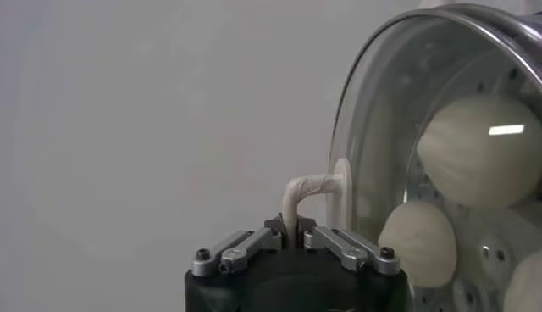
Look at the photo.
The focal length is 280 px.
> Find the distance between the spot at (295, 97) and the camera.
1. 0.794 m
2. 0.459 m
2. 0.459 m
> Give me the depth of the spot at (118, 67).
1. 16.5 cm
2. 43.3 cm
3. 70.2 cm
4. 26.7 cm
2. 43.3 cm
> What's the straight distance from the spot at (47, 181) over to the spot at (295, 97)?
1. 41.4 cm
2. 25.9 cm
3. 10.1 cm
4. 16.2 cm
1. 41.4 cm
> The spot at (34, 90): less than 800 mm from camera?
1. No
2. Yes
2. Yes
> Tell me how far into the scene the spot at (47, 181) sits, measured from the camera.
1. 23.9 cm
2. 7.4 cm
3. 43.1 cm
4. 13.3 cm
3. 43.1 cm
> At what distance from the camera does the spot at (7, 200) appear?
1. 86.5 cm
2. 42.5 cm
2. 42.5 cm
